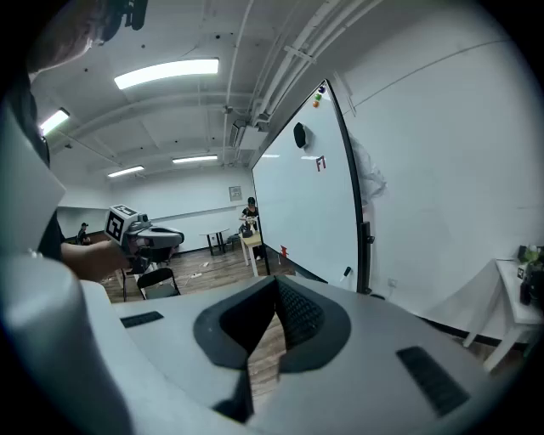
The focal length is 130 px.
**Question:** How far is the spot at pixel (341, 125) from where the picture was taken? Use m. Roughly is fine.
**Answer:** 0.4 m.

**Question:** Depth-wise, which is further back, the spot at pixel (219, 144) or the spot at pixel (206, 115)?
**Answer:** The spot at pixel (219, 144).

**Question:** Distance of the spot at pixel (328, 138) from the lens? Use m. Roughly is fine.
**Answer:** 0.4 m.

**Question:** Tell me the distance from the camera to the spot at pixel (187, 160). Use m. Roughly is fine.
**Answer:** 3.0 m.

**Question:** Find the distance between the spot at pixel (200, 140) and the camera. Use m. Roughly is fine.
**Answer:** 2.9 m.

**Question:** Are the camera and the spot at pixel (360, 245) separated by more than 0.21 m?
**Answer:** Yes.

